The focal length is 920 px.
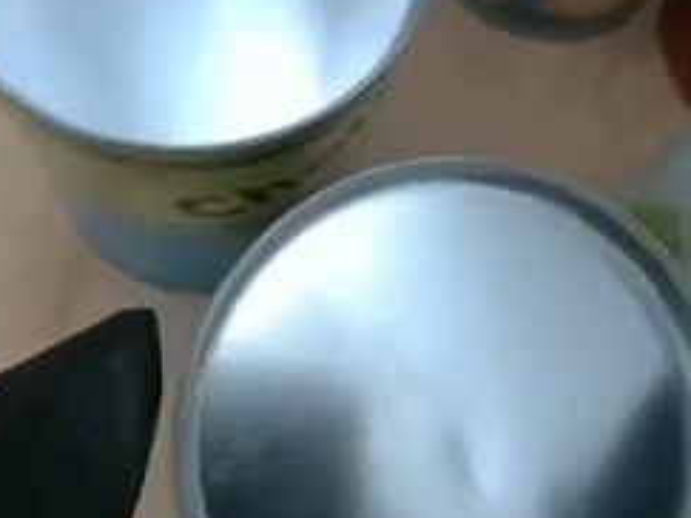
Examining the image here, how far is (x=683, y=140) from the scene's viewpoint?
156mm

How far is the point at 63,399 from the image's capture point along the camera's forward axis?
0.276 feet

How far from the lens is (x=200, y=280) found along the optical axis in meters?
0.191

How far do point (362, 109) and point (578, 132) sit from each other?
114 millimetres

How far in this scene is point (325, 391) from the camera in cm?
10.8

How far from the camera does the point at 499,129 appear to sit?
0.223 metres

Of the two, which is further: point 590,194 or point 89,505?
point 590,194

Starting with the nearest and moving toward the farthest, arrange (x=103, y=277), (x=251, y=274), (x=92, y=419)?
1. (x=92, y=419)
2. (x=251, y=274)
3. (x=103, y=277)

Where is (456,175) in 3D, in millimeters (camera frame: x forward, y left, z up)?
(116, -14, 11)

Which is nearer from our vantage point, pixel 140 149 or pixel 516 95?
pixel 140 149

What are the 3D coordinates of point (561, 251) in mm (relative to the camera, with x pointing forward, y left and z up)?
(115, -28, 1)

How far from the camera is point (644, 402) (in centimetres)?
11.2

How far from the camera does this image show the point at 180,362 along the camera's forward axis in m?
0.203

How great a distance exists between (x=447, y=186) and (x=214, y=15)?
3.9 centimetres

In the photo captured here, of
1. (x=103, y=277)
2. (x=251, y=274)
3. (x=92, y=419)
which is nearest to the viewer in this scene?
(x=92, y=419)

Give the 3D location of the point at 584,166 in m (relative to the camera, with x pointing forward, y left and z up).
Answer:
(0.223, -0.059, 0.023)

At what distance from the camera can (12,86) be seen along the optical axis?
116mm

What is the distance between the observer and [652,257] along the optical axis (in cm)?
11.6

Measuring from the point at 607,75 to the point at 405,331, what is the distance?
0.474ft

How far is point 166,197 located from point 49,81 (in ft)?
0.079

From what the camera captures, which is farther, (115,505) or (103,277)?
(103,277)

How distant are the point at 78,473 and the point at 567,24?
17.2cm

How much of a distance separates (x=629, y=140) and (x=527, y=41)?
0.036m
